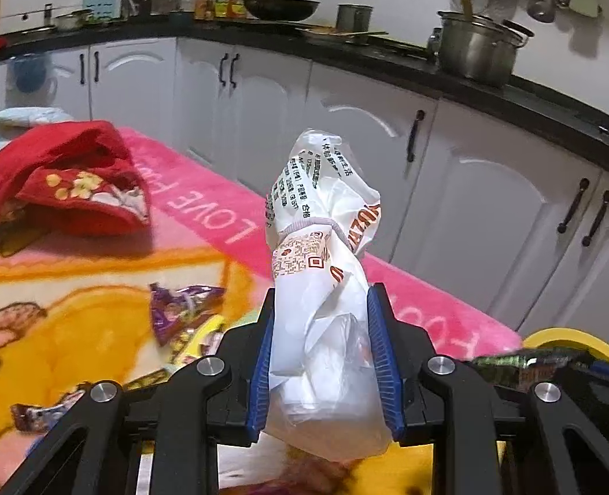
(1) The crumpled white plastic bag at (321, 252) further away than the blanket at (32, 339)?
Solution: no
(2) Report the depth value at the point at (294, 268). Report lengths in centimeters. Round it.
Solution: roughly 12 centimeters
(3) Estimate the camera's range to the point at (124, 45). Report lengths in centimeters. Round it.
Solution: roughly 116 centimeters
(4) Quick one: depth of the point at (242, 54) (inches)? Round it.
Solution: roughly 43 inches
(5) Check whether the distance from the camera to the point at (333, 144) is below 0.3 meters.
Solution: yes
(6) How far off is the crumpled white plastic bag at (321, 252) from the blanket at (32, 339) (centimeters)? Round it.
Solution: roughly 28 centimeters
